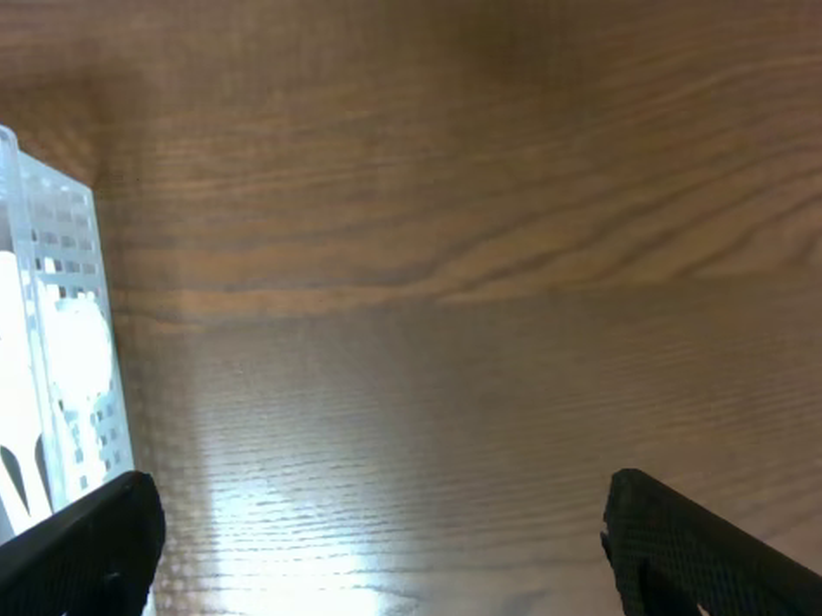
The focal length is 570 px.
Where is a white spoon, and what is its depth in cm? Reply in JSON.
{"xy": [14, 415], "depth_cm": 32.6}
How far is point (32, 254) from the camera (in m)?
0.25
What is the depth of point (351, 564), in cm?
34.3
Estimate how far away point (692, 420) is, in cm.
33.7
